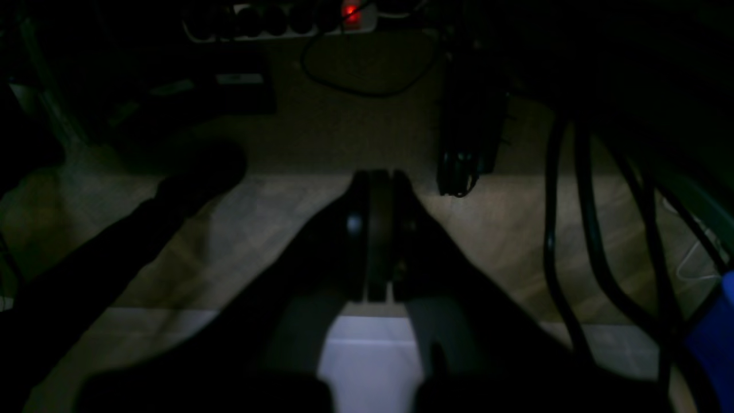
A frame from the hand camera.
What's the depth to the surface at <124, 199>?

84.3 centimetres.

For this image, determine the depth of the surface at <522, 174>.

76.7 centimetres.

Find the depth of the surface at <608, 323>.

114.0 centimetres.

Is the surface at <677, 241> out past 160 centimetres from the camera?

No.

